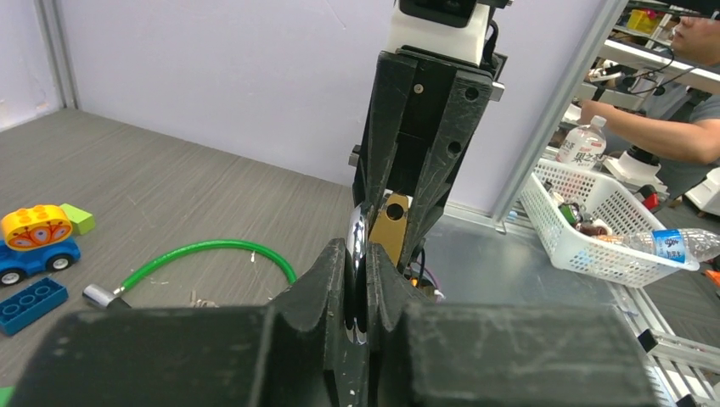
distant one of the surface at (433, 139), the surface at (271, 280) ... the surface at (271, 280)
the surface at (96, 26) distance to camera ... 74.1 cm
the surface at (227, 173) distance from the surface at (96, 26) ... 40.3 cm
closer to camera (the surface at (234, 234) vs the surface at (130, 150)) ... the surface at (234, 234)
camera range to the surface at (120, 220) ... 57.0 cm
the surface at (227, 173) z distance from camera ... 74.7 cm
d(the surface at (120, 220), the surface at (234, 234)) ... 17.4 cm
